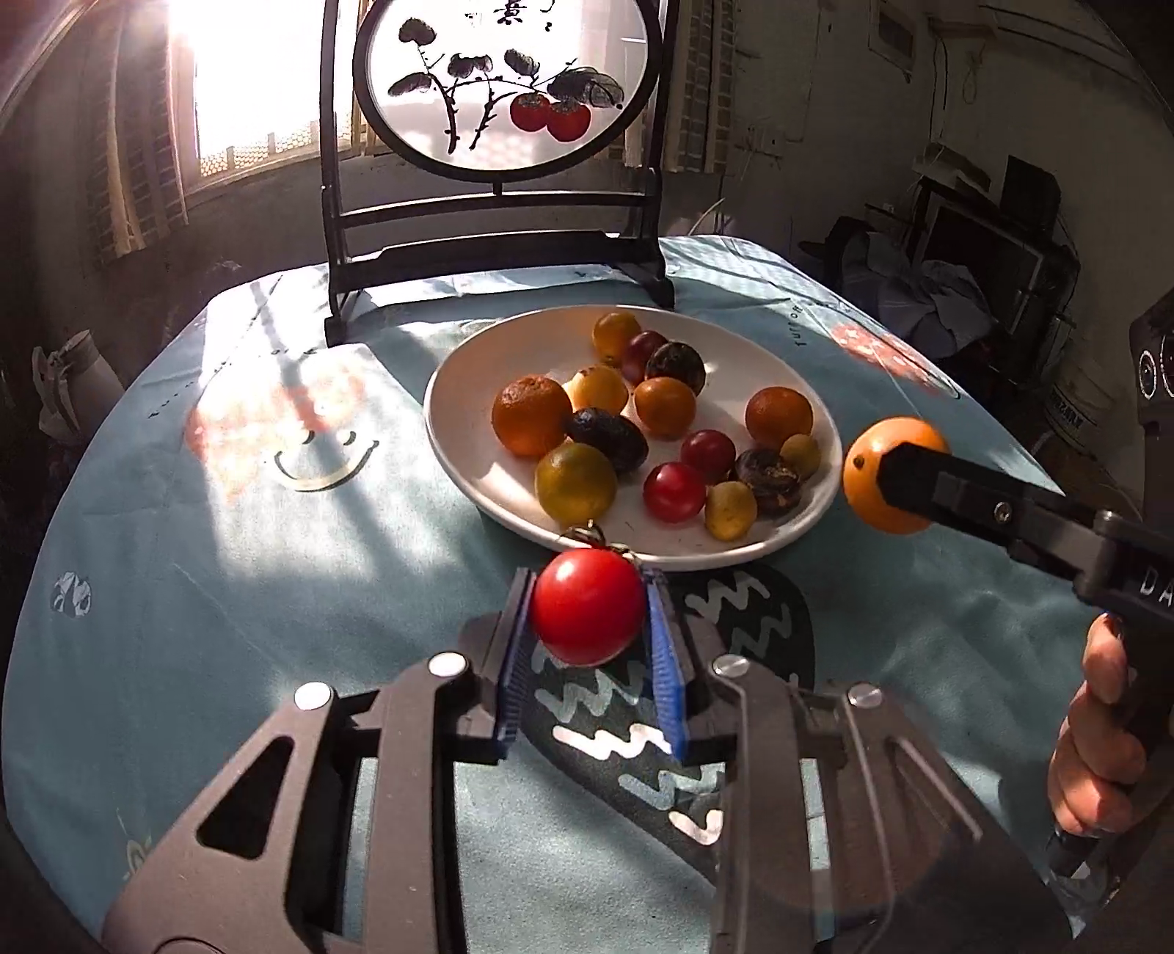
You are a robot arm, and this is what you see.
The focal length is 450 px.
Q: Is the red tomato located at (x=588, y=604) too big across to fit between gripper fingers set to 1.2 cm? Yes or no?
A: yes
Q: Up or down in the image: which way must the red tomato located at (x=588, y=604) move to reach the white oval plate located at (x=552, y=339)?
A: up
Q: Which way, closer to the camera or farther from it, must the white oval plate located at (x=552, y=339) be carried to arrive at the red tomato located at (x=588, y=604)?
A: closer
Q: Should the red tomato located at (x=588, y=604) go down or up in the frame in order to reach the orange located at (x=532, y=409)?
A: up
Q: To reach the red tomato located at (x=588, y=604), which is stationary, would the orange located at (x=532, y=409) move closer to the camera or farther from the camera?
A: closer
